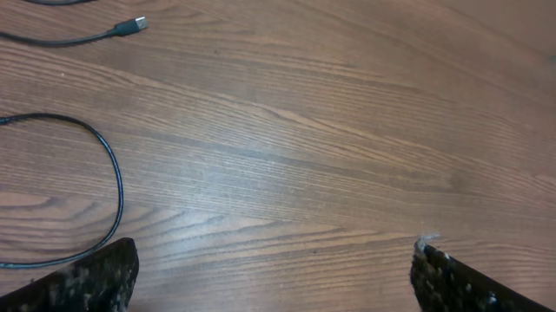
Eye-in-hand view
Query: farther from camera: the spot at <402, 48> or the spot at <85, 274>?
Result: The spot at <402, 48> is further away.
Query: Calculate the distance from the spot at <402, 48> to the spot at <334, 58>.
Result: Looks like 17.9 centimeters.
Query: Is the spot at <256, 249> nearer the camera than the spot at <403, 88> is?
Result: Yes.
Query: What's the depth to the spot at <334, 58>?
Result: Around 48.6 centimeters.
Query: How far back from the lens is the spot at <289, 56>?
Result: Depth: 45.1 centimeters.
